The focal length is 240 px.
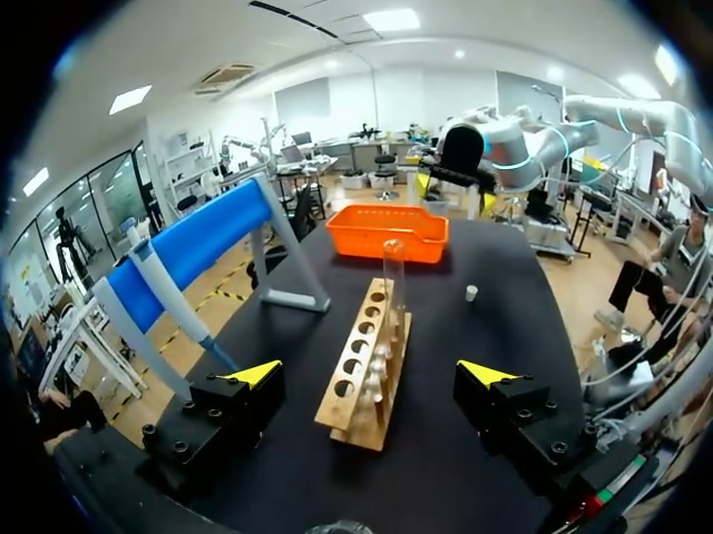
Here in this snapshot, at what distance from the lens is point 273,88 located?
3.854 m

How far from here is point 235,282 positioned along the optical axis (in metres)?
1.935

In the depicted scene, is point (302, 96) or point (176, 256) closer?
point (176, 256)

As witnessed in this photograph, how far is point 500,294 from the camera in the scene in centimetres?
44.4

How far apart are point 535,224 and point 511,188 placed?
5.596 ft

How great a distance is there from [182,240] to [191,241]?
0.013m

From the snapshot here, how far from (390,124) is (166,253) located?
525.5cm

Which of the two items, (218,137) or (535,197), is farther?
(218,137)

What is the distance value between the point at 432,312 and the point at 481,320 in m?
0.095

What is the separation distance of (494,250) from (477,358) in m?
0.357

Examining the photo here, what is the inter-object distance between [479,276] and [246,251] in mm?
2496

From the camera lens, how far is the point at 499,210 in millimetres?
2644

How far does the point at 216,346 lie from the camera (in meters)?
0.219

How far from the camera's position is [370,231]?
21.06 inches

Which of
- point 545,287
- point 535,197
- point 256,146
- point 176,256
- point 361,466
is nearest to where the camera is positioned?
point 176,256

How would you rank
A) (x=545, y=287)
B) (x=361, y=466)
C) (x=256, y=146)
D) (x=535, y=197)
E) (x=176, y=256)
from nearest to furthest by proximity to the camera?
(x=176, y=256), (x=361, y=466), (x=545, y=287), (x=535, y=197), (x=256, y=146)

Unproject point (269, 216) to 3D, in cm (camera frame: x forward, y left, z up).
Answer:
(33.9, 15.4, 9.8)

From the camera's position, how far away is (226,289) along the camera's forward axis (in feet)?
6.069

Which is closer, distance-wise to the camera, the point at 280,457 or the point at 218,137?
the point at 280,457

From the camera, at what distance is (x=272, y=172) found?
249.7cm

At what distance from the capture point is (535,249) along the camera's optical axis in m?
1.788

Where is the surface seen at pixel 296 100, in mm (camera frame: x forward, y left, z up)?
(4345, 1721, 4326)

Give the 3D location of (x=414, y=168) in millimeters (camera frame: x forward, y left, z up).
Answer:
(1584, -346, 811)
